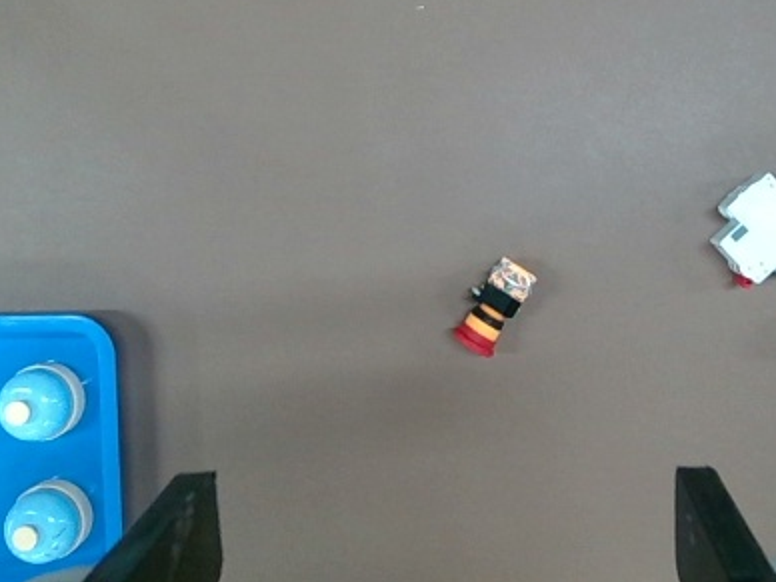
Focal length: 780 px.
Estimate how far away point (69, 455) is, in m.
0.657
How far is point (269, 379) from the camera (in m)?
0.651
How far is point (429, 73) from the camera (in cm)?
64.2
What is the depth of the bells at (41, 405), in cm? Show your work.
Physical span ≈ 6.1 cm
Edges: (41, 365), (41, 441)
Span in pixels = 441 - 365 = 76 px
Distance = focal length * physical span / span in pixels = 780 * 6.1 / 76 = 62.6 cm
